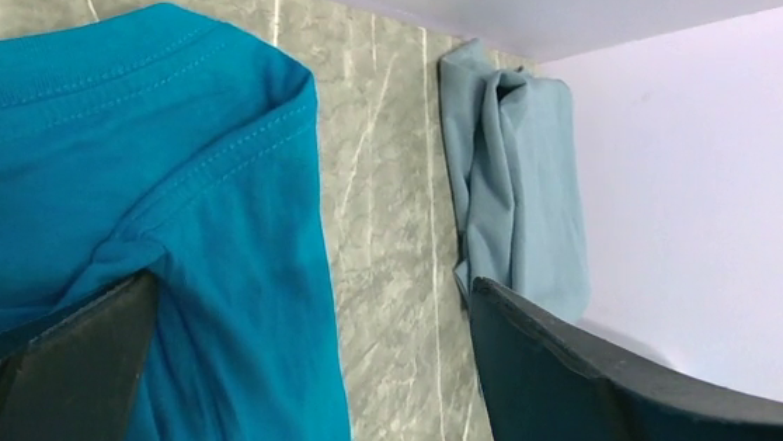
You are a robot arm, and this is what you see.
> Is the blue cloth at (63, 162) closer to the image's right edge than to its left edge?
No.
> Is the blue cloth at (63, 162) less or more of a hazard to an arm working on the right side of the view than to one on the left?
Less.
